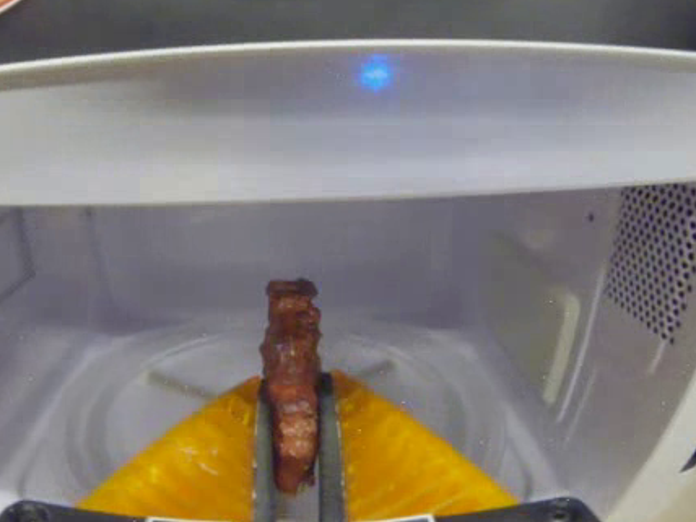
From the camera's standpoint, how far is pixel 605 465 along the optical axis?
0.184 meters

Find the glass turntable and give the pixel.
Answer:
[140,394]

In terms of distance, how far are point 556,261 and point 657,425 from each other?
0.369ft

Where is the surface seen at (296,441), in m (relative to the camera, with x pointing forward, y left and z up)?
(0.125, 0.011, -0.053)

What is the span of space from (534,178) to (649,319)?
0.351 ft

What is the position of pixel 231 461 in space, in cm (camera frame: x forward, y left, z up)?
(11.1, 2.5, -5.4)

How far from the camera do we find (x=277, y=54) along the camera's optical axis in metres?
0.093

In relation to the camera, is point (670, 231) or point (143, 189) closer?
point (143, 189)

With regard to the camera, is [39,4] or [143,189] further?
[39,4]

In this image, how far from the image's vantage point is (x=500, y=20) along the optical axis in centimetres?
47.8

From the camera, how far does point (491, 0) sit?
472 mm

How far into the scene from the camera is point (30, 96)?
0.267 ft

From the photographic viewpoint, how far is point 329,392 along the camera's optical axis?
14.6 centimetres

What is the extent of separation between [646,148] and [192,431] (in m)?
0.129

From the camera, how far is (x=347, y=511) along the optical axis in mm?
93

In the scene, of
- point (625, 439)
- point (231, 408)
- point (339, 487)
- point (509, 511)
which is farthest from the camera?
point (625, 439)

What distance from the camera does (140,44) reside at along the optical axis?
1.423 ft

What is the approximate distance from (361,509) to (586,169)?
0.091 m
